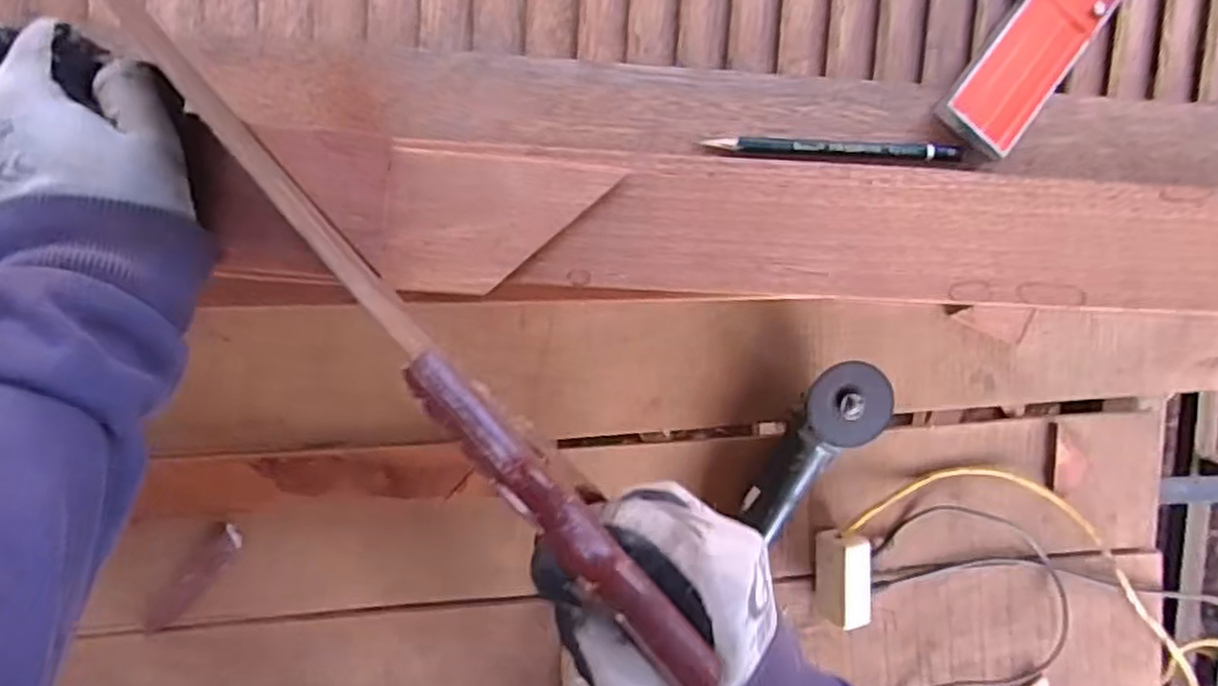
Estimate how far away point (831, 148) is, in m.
0.388
